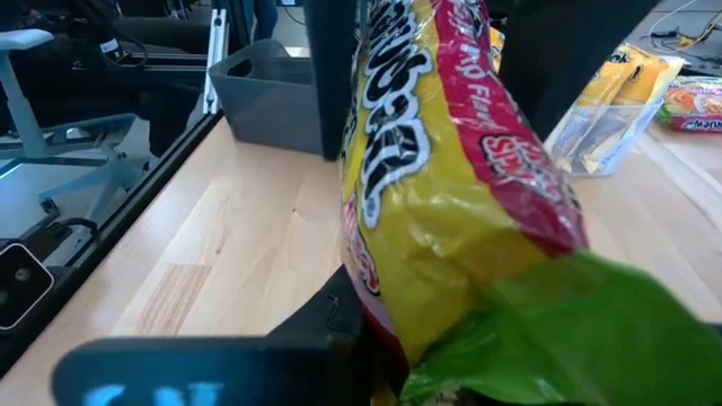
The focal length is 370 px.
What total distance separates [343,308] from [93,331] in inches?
9.97

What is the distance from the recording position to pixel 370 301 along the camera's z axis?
6.7 cm

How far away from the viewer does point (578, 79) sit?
9.5 centimetres

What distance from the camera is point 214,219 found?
0.327 m

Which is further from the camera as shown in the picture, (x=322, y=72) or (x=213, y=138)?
(x=213, y=138)

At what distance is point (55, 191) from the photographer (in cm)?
152.5

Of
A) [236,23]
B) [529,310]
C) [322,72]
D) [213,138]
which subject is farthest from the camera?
[236,23]

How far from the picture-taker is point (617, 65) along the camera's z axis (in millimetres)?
324

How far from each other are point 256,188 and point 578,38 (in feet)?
1.028

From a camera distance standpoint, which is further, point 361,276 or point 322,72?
point 322,72

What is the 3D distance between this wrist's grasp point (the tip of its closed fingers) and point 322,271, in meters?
0.178

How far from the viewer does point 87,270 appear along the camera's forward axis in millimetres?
283

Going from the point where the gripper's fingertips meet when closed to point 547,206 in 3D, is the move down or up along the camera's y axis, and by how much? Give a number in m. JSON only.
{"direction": "up", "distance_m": 0.018}

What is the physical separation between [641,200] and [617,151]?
0.167 ft

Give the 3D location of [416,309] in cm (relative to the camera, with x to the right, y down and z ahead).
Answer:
(1.0, 1.8, 6.1)

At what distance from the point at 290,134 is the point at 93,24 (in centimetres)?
41.0

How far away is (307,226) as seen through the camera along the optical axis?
32.0 centimetres

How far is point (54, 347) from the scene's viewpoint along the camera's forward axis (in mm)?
232

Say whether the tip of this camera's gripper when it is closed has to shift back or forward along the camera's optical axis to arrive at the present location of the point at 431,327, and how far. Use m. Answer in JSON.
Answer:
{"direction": "back", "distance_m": 0.048}

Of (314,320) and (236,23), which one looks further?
(236,23)

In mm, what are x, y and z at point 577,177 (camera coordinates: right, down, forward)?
(223, -25, 374)

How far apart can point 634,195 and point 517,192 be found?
0.382 meters

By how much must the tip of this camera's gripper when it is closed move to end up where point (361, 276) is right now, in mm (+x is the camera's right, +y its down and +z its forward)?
(-10, -5, -41)

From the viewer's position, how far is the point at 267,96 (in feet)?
1.250

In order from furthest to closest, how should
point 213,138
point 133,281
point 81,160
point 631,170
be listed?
point 81,160 > point 213,138 > point 631,170 > point 133,281

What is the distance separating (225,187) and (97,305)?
0.147m

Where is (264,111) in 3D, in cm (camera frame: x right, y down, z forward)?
(-10.1, -9.7, 39.3)
